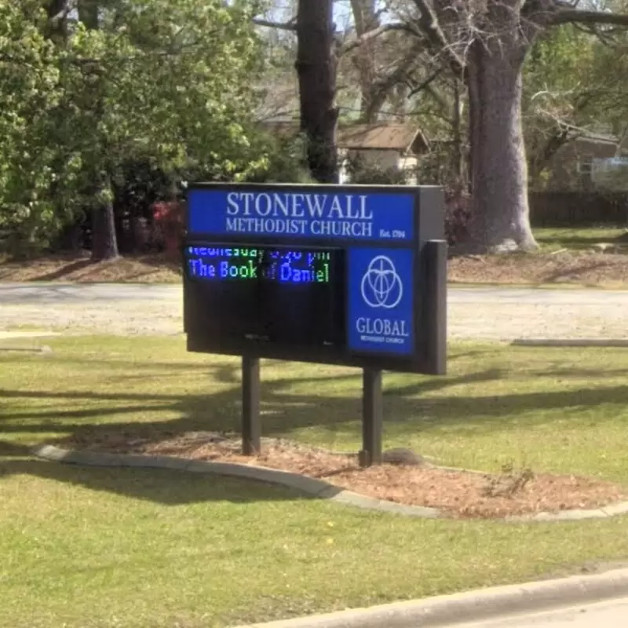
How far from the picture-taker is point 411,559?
7.39 meters

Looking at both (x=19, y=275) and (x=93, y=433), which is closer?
(x=93, y=433)

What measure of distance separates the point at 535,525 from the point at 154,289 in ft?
74.5

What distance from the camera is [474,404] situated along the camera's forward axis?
13.9 meters

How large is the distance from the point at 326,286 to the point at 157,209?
90.2ft

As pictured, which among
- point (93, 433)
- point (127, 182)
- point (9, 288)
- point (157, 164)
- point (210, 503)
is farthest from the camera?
point (127, 182)

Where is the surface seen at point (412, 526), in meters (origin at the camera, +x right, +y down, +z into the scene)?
(0.62, 1.34, 8.27)

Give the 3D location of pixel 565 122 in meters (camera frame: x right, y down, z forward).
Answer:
(9.37, -7.12, 48.75)

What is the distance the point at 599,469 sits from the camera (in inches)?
404

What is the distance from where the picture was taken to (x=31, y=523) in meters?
8.40

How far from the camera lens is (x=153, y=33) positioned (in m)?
13.0

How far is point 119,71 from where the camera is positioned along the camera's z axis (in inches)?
500

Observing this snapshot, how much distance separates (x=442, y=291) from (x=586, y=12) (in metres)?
26.6

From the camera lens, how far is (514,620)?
6.67 metres

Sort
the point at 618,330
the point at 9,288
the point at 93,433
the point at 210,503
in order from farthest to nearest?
the point at 9,288, the point at 618,330, the point at 93,433, the point at 210,503

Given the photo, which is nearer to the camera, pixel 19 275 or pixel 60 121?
pixel 60 121

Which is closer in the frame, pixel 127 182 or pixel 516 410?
pixel 516 410

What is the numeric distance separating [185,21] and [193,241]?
358 centimetres

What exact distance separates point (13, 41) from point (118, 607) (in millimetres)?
6797

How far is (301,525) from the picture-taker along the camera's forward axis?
27.1 ft

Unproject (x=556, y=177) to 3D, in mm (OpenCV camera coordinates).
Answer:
(12066, -6825, 65250)

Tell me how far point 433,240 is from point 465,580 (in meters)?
3.05

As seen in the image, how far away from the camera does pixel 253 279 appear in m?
10.2
